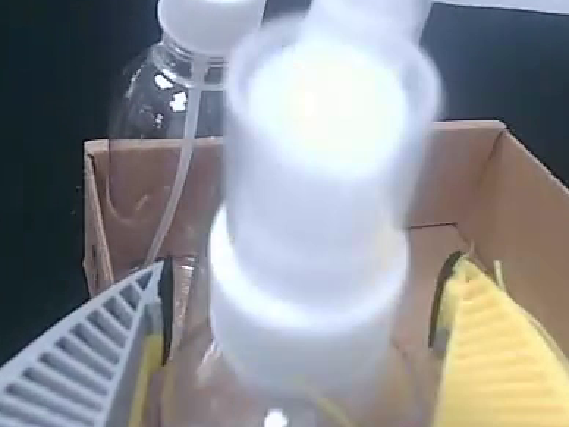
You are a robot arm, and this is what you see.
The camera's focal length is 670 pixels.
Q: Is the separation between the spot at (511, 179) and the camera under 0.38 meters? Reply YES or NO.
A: YES.
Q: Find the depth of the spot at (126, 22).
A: Close to 37.2 centimeters.
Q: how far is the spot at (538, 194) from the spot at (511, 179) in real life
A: Best guess: 1.3 centimeters.
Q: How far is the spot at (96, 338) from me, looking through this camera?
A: Looks like 10.0 centimeters.
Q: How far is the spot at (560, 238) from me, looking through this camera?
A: Around 24.0 centimeters.
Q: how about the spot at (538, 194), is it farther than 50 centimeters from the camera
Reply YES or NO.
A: NO.
